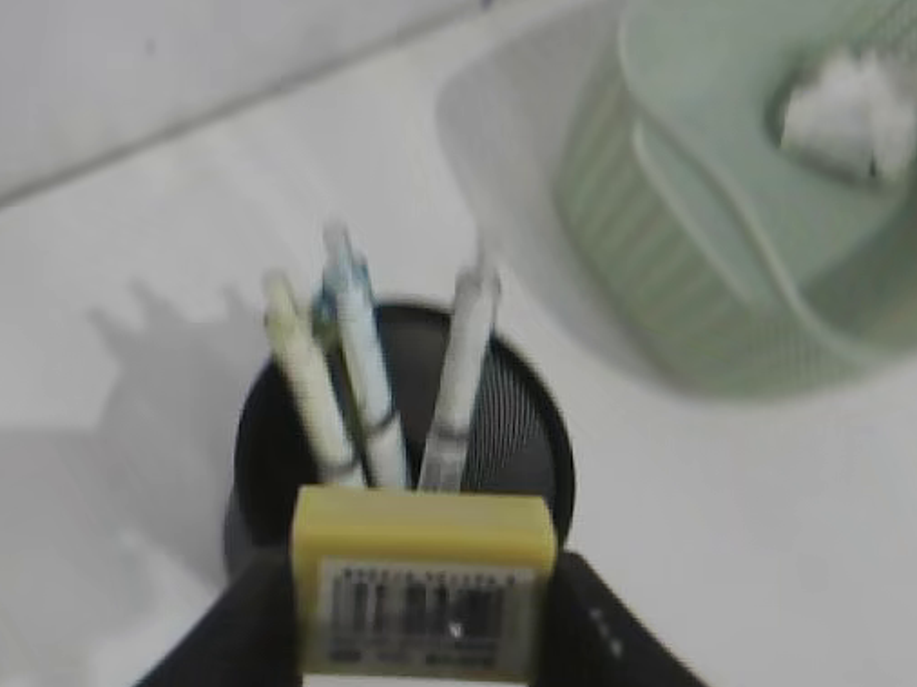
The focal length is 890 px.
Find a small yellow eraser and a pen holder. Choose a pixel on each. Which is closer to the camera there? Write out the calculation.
Small yellow eraser: at (419, 582), depth ≈ 10.7 cm
Pen holder: at (519, 445), depth ≈ 22.5 cm
Depths: 10.7 < 22.5
Closer to the camera: small yellow eraser
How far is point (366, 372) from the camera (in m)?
0.217
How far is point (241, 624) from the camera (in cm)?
9.5
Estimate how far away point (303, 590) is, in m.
0.109
